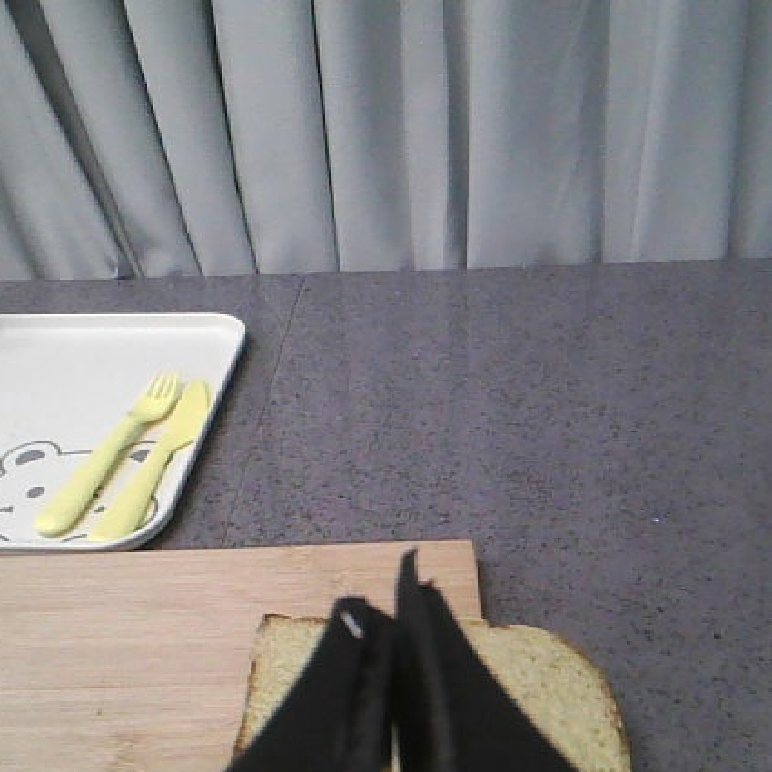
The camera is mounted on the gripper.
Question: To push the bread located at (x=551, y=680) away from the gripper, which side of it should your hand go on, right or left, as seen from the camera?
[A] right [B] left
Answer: [B]

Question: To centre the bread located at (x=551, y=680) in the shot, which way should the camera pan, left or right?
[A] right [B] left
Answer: [A]

